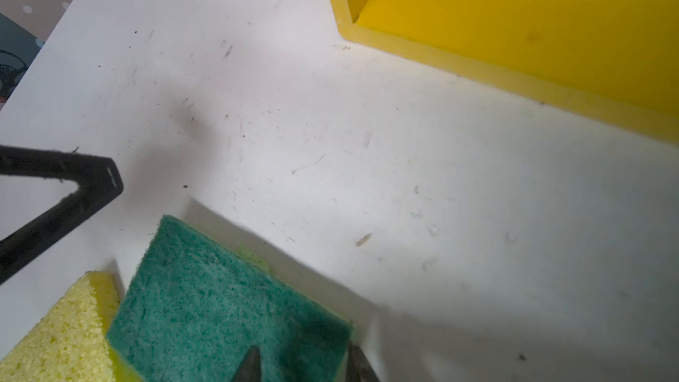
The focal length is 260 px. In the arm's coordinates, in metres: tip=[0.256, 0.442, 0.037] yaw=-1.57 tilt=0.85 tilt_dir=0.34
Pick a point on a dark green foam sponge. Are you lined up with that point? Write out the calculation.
Dark green foam sponge: pixel (202, 306)
Spot straight below the gripper: (311, 355)
Offset right in the image: about -0.055 m
Offset up in the image: about 0.016 m
Image right, in the arm's axes = (cos(yaw), sin(yaw)) = (cos(-1.57), sin(-1.57)) = (0.001, -1.000)
Image up, in the arm's axes = (-sin(yaw), cos(yaw)) = (1.000, 0.001)
Move = offset right * image right + offset up * image up = -0.055 * (0.001, -1.000) + 0.016 * (1.000, 0.001) = (0.016, 0.055) m
New position = tip + move = (0.256, 0.442) + (0.016, 0.055) = (0.272, 0.497) m
Distance to move = sqrt(0.016^2 + 0.055^2) = 0.057 m
Lined up (within 0.02 m)? 0.057 >= 0.02, so no
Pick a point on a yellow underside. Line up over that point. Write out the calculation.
Yellow underside: pixel (576, 42)
Spot straight below the gripper: (311, 355)
Offset right in the image: about 0.107 m
Offset up in the image: about 0.107 m
Image right, in the arm's axes = (cos(yaw), sin(yaw)) = (cos(-1.57), sin(-1.57)) = (0.001, -1.000)
Image up, in the arm's axes = (-sin(yaw), cos(yaw)) = (1.000, 0.001)
Move = offset right * image right + offset up * image up = 0.107 * (0.001, -1.000) + 0.107 * (1.000, 0.001) = (0.107, -0.107) m
New position = tip + move = (0.256, 0.442) + (0.107, -0.107) = (0.363, 0.335) m
Distance to move = sqrt(0.107^2 + (-0.107)^2) = 0.151 m
Already lined up (within 0.02 m)? 0.151 >= 0.02, so no
